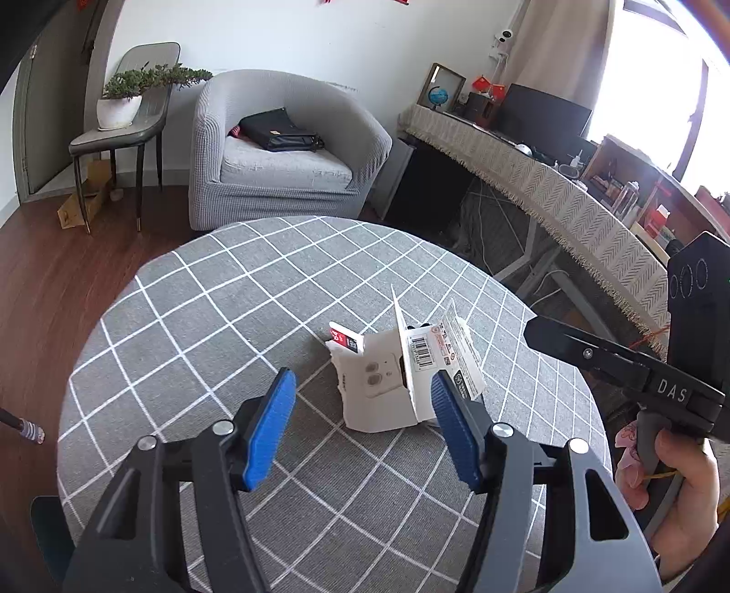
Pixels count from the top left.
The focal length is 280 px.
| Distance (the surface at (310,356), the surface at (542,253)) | 117.5cm. |
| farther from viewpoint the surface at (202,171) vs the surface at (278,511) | The surface at (202,171). |
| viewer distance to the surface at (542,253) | 100.7cm. |
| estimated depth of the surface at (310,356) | 17.9cm. |
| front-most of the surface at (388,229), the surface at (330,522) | The surface at (330,522). |
